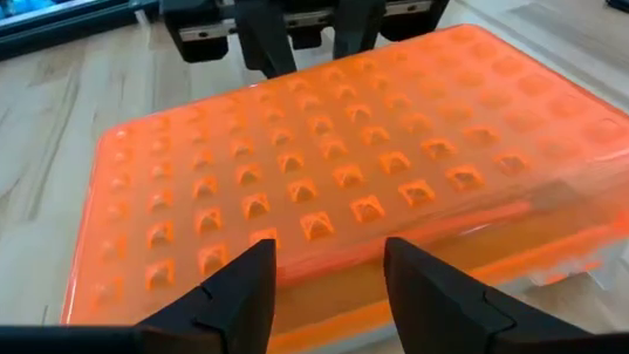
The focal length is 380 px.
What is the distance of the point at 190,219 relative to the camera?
13.3cm

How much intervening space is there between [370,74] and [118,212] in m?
0.125

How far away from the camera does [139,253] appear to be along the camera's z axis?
127 millimetres

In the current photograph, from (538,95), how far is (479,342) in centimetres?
12.5

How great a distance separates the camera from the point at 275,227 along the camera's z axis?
12.5cm

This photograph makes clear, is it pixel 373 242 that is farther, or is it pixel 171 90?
pixel 171 90

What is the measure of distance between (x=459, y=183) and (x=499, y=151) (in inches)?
0.83

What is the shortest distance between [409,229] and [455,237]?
15mm

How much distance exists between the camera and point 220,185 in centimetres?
14.2

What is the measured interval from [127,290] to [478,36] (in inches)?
7.53

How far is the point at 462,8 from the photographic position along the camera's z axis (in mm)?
368

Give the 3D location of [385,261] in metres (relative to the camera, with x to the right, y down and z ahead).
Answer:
(0.020, 0.024, 0.106)

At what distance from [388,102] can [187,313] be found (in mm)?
127

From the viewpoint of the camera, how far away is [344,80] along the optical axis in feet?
0.595

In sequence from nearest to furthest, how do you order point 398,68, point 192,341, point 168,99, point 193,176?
point 192,341, point 193,176, point 398,68, point 168,99

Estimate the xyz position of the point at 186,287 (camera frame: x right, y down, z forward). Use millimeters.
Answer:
(-40, 35, 116)

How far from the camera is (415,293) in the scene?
84 millimetres

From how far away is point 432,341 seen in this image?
0.251 ft

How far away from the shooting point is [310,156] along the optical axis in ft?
0.481

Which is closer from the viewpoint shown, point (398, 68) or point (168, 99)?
point (398, 68)

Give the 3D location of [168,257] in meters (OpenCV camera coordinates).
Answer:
(-0.049, 0.027, 0.124)

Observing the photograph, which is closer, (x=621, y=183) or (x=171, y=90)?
(x=621, y=183)

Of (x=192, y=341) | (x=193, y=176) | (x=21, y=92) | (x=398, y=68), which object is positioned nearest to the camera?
(x=192, y=341)
